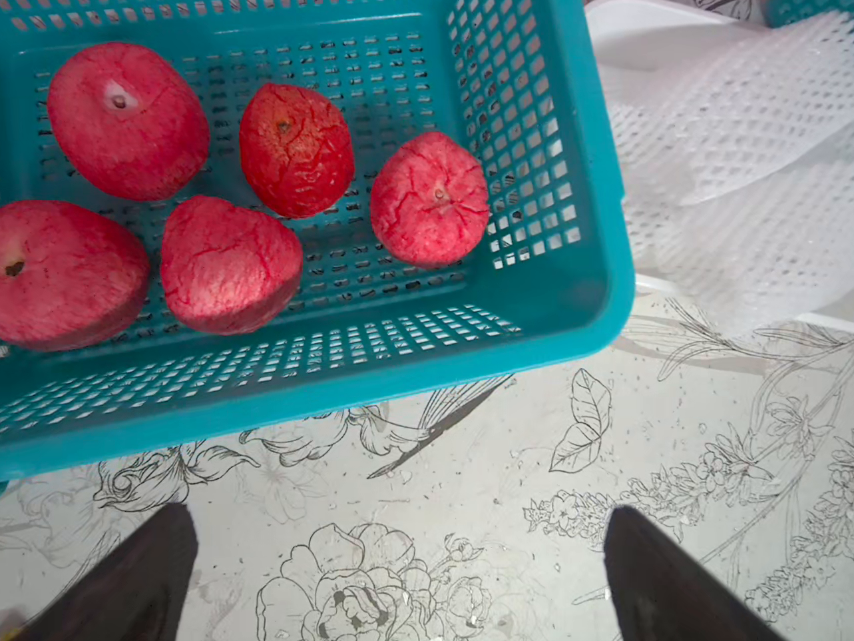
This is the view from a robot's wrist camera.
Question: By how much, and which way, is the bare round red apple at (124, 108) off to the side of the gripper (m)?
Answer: Left: 0.136 metres

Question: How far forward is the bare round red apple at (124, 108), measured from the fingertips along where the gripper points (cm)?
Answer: Approximately 16.9 centimetres

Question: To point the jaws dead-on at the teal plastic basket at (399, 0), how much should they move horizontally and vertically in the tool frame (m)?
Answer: Left: 0.002 metres, up: 0.108 metres

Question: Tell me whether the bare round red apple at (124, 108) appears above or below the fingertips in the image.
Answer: Above

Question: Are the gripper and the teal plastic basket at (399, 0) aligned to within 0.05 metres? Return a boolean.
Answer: False

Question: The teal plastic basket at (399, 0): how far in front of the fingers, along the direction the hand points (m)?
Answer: Approximately 0.287 metres

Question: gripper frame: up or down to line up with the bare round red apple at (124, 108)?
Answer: Up

